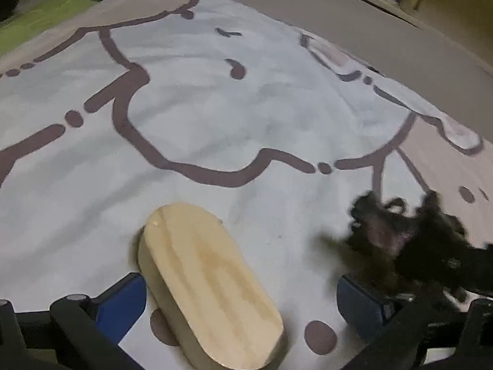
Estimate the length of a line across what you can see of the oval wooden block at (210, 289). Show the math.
Real size ≈ 4.6 cm
Edge pixels: (165, 318), (248, 266)
Size in pixels = √((248 - 165)² + (318 - 266)²) = 98 px
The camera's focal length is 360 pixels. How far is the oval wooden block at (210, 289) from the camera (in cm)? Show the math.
Distance from the camera = focal length × real size / size in pixels = 360 × 4.6 / 98 = 16.9 cm
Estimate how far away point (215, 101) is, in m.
0.29
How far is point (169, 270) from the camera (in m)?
0.16
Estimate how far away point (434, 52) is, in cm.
72.2
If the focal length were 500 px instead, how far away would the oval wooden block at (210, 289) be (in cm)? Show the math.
Distance from the camera = focal length × real size / size in pixels = 500 × 4.6 / 98 = 23.5 cm
